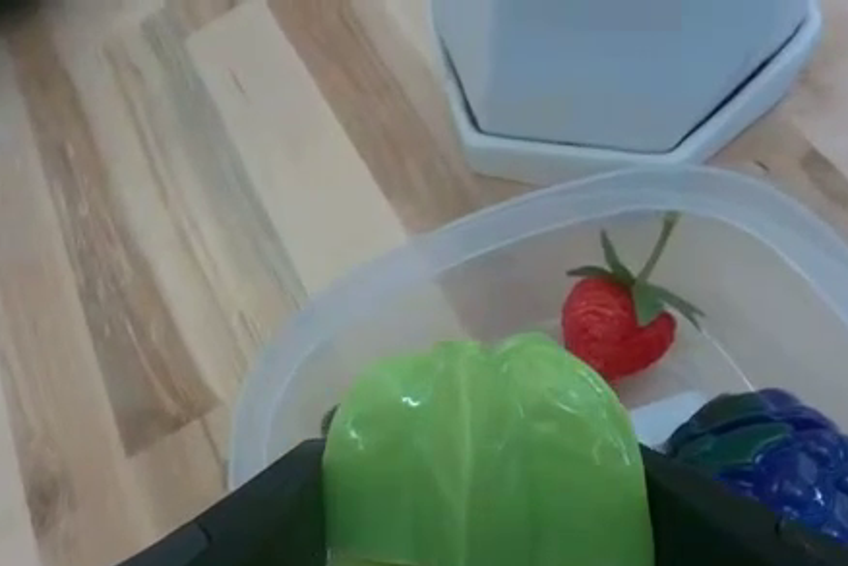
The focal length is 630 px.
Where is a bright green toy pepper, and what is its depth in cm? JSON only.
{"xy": [484, 506], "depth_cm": 7.9}
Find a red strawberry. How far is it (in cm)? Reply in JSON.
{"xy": [622, 318], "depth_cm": 17.1}
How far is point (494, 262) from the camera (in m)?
0.18
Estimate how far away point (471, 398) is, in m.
0.08
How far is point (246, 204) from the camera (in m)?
0.26
